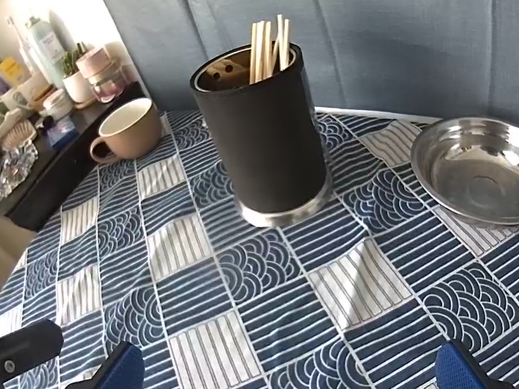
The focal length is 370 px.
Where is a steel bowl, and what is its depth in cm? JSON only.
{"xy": [490, 172], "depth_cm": 36.6}
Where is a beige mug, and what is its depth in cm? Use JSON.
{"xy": [130, 131], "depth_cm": 50.7}
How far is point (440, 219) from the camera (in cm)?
35.0
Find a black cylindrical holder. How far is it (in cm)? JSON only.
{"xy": [260, 125], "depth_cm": 30.8}
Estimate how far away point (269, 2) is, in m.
0.396
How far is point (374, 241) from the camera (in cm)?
35.1
